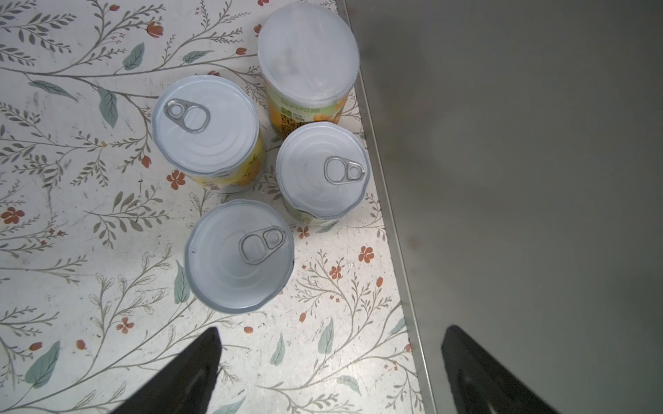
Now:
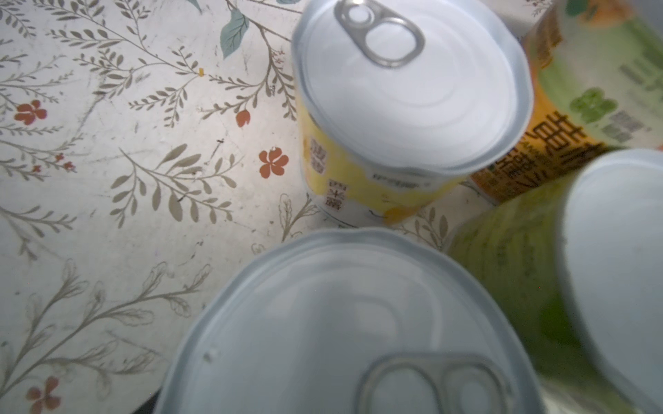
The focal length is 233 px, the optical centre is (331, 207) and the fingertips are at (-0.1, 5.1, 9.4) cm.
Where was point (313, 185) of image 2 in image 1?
[200, 184]
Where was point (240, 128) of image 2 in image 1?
[148, 168]
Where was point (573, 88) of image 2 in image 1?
[278, 106]
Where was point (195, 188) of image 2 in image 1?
[141, 212]
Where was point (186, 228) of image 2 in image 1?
[148, 232]
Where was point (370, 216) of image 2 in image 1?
[233, 186]
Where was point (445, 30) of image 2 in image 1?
[218, 101]
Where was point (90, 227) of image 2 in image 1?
[96, 255]
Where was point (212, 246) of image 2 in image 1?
[166, 234]
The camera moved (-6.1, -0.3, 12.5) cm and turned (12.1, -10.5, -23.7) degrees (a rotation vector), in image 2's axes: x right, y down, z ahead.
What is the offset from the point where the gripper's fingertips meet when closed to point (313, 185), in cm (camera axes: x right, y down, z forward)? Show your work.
Match in image 1: (200, 184)
Lens distortion: small
Corrected for the turn = (200, 184) rotated by (-12.1, 10.5, 23.7) degrees = (261, 194)
Shift in x = 261 - 313 = -52 px
Pixels from centre = 261 - 331 = -70 px
Depth = (focal length × move right - pixels from centre × move ahead) / shift = (233 × (-6.1) - (-70) × 12.5) / (-52) = (-1421.3 - (-875)) / (-52) = -546.3 / (-52) = 10.5 cm
Right of the camera = (x - centre x) × depth / focal length = (313 - 331) × 10.5 / 233 = -0.8 cm
Down from the camera = (y - centre y) × depth / focal length = (185 - 207) × 10.5 / 233 = -1.0 cm
From the fingertips = (right, down, depth) - fingertips = (-0.8, -1.0, 10.5) - (-0.1, 5.1, 9.4) = (-0.7, -6.1, 1.1) cm
Would closing now pinch that exact spot? no
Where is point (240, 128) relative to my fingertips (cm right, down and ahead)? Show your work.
Match in image 1: (148, 168)
Lens distortion: small, but non-square pixels can throw off triangulation
Estimated depth ≈ 12.9 cm
Right of the camera ≈ -5.1 cm
Down from the camera ≈ -4.1 cm
From the fingertips = (right, down, depth) - fingertips = (-5.1, -4.1, 12.9) - (-0.1, 5.1, 9.4) = (-5.0, -9.2, 3.5) cm
Would closing now pinch that exact spot? no
